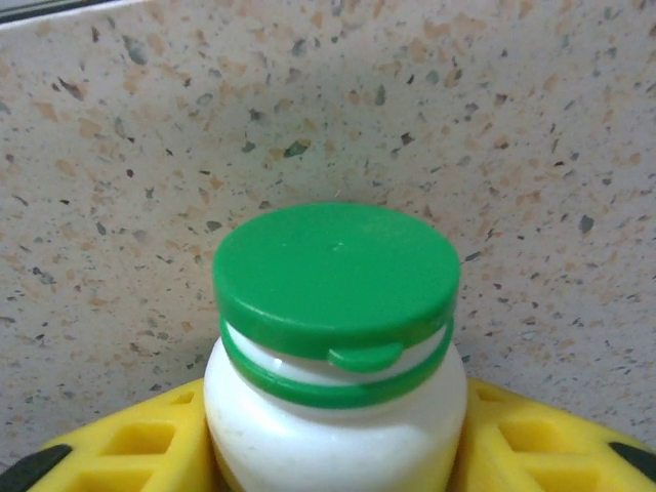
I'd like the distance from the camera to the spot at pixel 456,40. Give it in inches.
That's 2.8 in.
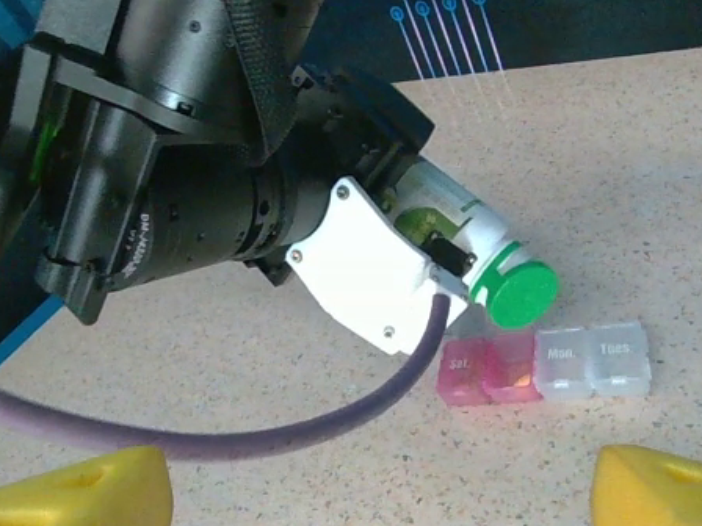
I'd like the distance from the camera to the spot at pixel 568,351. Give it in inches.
That's 13.1 in.
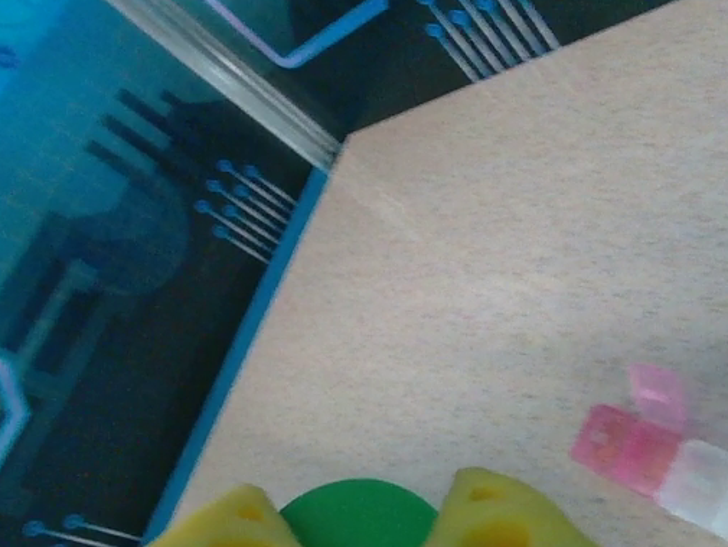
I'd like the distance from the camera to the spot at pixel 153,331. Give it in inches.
That's 30.1 in.
